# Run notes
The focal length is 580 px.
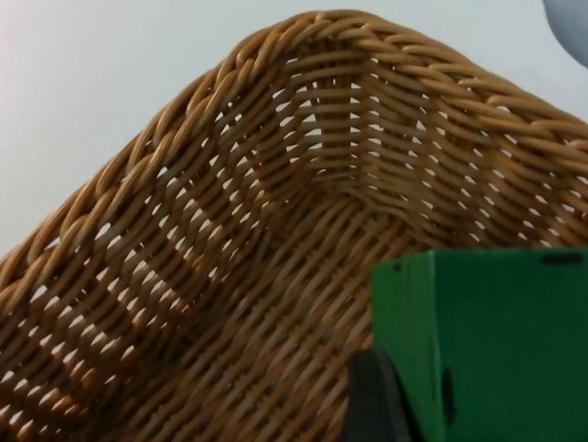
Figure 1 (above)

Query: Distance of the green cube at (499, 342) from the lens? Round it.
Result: about 0.08 metres
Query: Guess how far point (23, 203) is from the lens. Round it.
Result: about 0.25 metres
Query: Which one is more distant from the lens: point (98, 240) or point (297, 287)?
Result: point (297, 287)
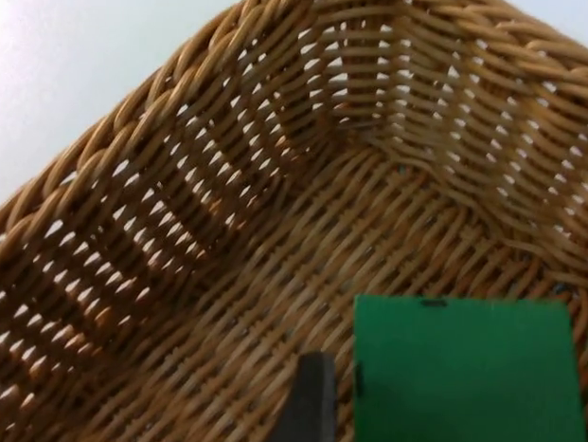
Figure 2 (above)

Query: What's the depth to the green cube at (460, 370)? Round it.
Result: about 0.13 metres
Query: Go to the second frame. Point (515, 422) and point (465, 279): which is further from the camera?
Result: point (465, 279)
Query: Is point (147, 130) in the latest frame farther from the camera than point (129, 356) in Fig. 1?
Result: no
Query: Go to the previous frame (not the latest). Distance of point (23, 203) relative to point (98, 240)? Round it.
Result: about 0.10 metres
